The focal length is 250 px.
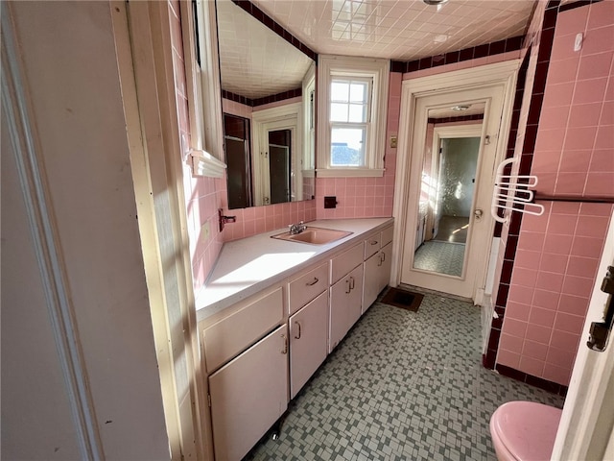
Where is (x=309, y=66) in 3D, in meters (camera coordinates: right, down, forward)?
(0.02, -1.41, 2.13)

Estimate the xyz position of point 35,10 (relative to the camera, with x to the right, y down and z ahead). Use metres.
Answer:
(-0.33, -0.27, 0.30)

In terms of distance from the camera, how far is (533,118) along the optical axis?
1.37 m

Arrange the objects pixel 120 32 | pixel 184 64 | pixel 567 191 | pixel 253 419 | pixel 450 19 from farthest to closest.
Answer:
pixel 450 19
pixel 567 191
pixel 253 419
pixel 184 64
pixel 120 32

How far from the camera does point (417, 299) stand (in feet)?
8.66

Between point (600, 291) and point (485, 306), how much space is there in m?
2.06

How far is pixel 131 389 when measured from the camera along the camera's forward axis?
0.45 meters

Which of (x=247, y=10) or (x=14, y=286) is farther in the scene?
(x=247, y=10)

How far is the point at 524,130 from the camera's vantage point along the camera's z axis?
1.42 m

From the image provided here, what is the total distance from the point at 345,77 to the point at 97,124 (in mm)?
2502

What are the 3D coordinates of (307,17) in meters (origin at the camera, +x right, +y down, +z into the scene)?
(0.00, -1.46, 1.70)

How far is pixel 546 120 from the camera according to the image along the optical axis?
1328 millimetres

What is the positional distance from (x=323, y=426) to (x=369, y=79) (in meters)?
2.82

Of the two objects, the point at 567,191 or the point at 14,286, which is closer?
the point at 14,286

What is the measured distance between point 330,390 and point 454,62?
2.85 meters

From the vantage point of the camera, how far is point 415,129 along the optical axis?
2.60m

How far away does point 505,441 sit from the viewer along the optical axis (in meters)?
0.85

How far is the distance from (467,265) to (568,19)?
1.99m

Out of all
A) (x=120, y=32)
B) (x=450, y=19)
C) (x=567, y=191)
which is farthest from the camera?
(x=450, y=19)

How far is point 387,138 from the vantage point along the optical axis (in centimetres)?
257

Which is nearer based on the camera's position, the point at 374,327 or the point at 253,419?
the point at 253,419

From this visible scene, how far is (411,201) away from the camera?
9.02 feet

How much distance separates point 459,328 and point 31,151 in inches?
104
